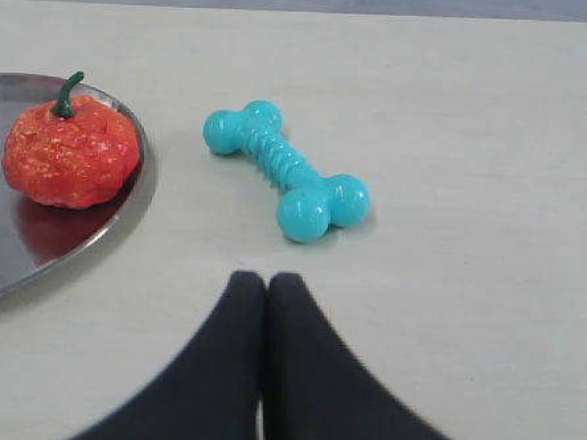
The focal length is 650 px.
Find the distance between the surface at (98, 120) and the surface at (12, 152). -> Close to 5 cm.
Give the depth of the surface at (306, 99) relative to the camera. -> Approximately 52 cm.
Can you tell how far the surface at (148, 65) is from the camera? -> Looks like 56 cm.
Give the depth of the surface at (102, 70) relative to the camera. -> It's 55 cm away.
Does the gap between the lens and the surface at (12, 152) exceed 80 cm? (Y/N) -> N.
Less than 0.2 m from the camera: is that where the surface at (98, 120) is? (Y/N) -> N.
